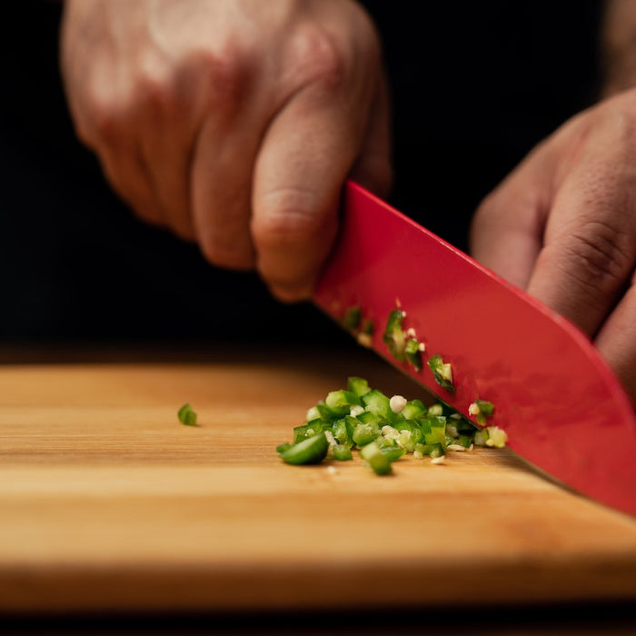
Q: Could you estimate how far the chopped green chili pepper at <383, 429> is from the camera?
A: 0.329 metres
Q: Ranking the diced jalapeno at <306, 451> and the spot at <603, 542> by distance from the camera, which comes out farther?
A: the diced jalapeno at <306, 451>
Q: Would the green pepper piece at <395, 334> be more than 0.9 metres from the camera in this shot? True or false?
A: false
Q: The spot at <15, 520> is how far from the camera?
A: 0.273 metres
Q: Report the depth value at the spot at <282, 140>.
A: 0.376 metres
Q: Tell me the distance between the camera and the spot at <342, 23>.
A: 0.393 metres
